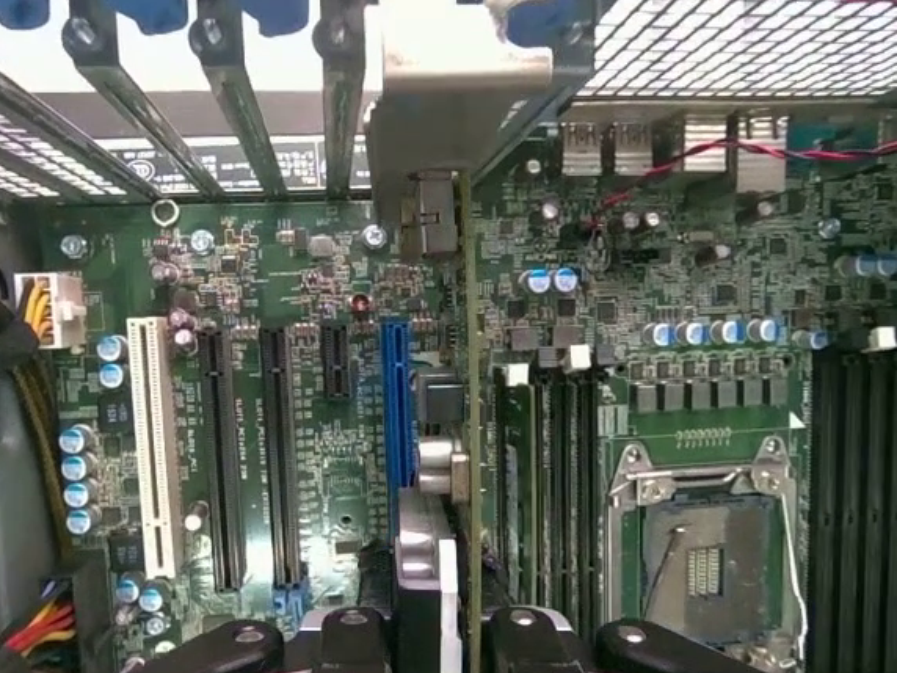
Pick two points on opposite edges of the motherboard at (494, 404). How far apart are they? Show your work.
True size ≈ 27.5 cm
Edges: (58, 396), (816, 410)
Size in pixels = √((816 - 58)² + (410 - 396)²) = 758 px
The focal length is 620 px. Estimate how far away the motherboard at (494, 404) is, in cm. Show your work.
Distance from the camera = focal length × true size / size in pixels = 620 × 27.5 / 758 = 22.5 cm
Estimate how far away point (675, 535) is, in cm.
23.0
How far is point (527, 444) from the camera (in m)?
0.211
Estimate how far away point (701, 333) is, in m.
0.218
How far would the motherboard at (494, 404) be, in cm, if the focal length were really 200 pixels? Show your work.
Distance from the camera = focal length × true size / size in pixels = 200 × 27.5 / 758 = 7.3 cm
